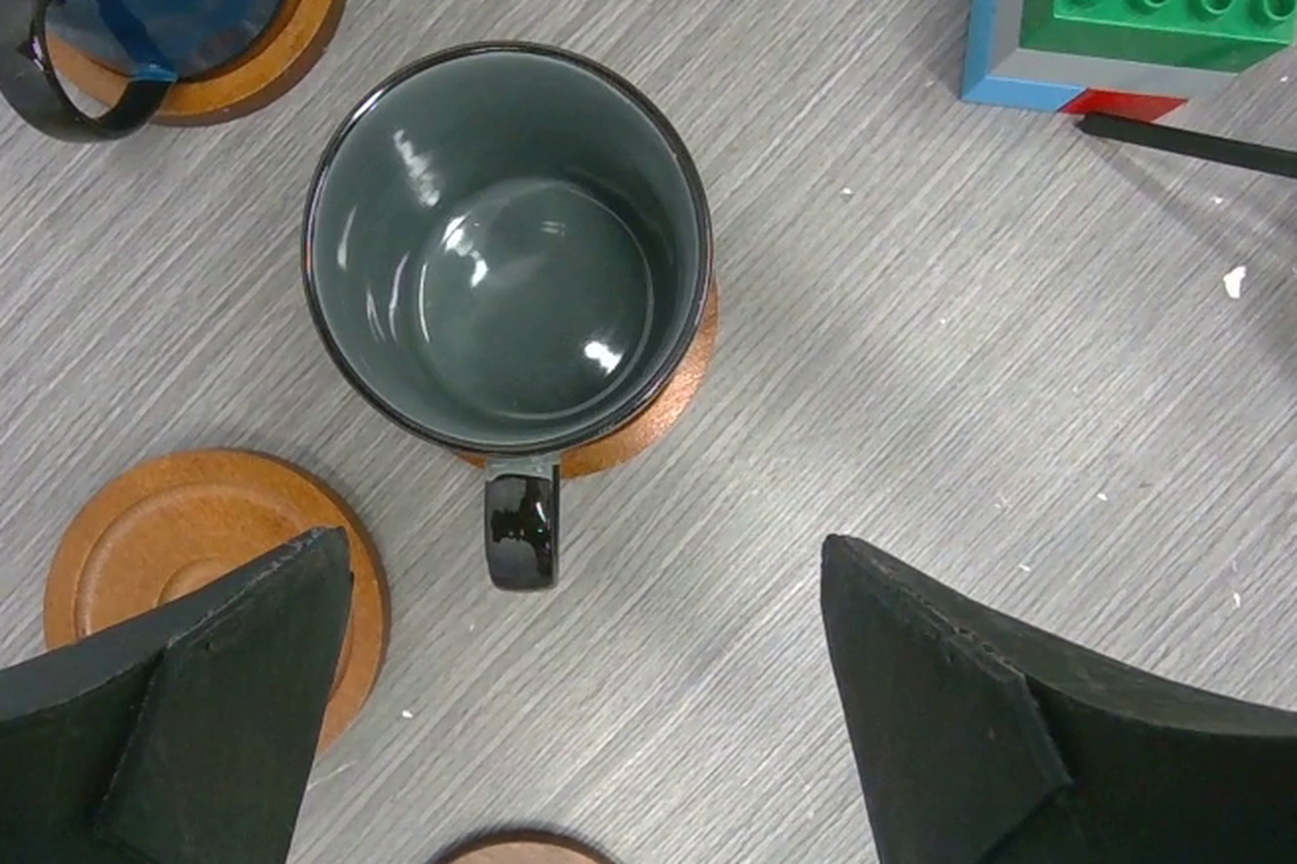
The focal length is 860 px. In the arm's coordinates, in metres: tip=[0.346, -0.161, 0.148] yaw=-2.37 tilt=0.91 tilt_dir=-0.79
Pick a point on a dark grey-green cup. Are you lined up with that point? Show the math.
Dark grey-green cup: at (513, 228)
Where the gripper would land if it went straight down: (597, 514)
Error right in the picture ≈ -0.026 m
Error up in the picture ≈ 0.089 m
Picture right, in the arm's axes = (cos(yaw), sin(yaw)) = (cos(-2.37), sin(-2.37)) = (-0.717, -0.697)
Picture up, in the arm's axes = (-sin(yaw), cos(yaw)) = (0.697, -0.717)
Move = error right * picture right + error up * picture up = -0.026 * (-0.717, -0.697) + 0.089 * (0.697, -0.717) = (0.081, -0.046) m
Target = tip + move = (0.346, -0.161) + (0.081, -0.046) = (0.427, -0.207) m
Distance to move = sqrt(0.081^2 + (-0.046)^2) = 0.093 m
Lined up (within 0.02 m)? 0.093 >= 0.02, so no
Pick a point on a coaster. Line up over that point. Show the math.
Coaster: at (198, 511)
Where the gripper would land if it went straight down: (597, 514)
Error right in the picture ≈ -0.128 m
Error up in the picture ≈ 0.002 m
Picture right, in the arm's axes = (cos(yaw), sin(yaw)) = (cos(-2.37), sin(-2.37)) = (-0.717, -0.697)
Picture up, in the arm's axes = (-sin(yaw), cos(yaw)) = (0.697, -0.717)
Move = error right * picture right + error up * picture up = -0.128 * (-0.717, -0.697) + 0.002 * (0.697, -0.717) = (0.093, 0.088) m
Target = tip + move = (0.346, -0.161) + (0.093, 0.088) = (0.439, -0.073) m
Distance to move = sqrt(0.093^2 + 0.088^2) = 0.128 m
Lined up before the move (within 0.02 m)? 0.128 >= 0.02, so no
